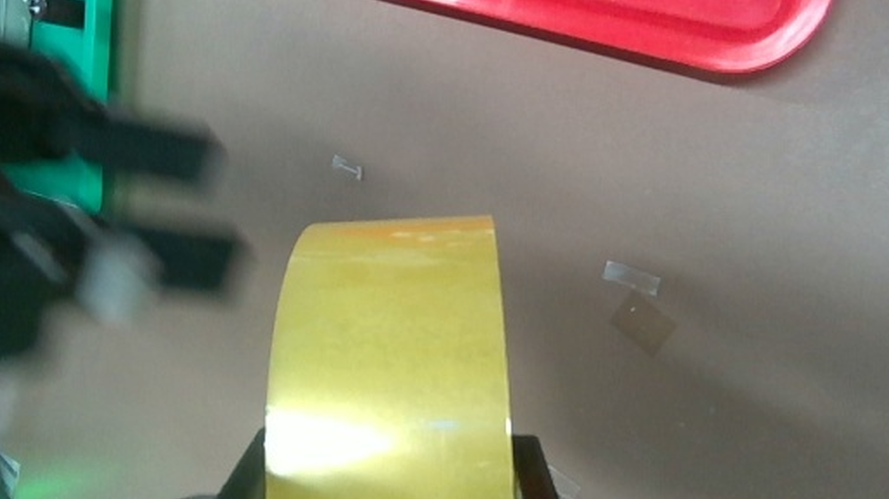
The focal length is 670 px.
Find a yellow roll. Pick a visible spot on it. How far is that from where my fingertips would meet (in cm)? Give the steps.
Where the fingertips would meet: pixel (403, 468), depth ≈ 16.4 cm
Yellow roll: pixel (387, 399), depth ≈ 15.1 cm
Forward = object depth - fingertip depth = 15.1 - 16.4 = -1.3 cm
Right of the fingertips ≈ -0.3 cm
Down from the fingertips ≈ -2.0 cm
Distance = √(forward² + right² + down²) = √((-1.3)² + (-0.3)² + (-2.0)²) = 2.4 cm
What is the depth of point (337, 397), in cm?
15.2
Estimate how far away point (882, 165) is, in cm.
30.0
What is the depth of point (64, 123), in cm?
24.1
